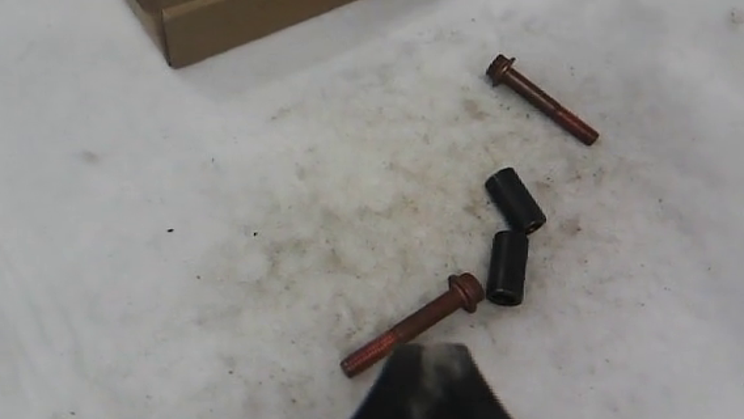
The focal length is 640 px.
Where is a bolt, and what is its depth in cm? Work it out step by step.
Location: (411, 325)
Edges: (344, 358), (480, 284)
Apparent span = √((480 − 344)² + (358 − 284)²) = 155 px
Actual span ≈ 7.2 cm
Distance from the camera = focal length × actual span ÷ apparent span = 640 × 7.2 ÷ 155 = 29.7 cm
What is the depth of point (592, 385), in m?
0.31
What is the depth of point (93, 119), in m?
0.32
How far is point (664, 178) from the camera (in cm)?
37.4
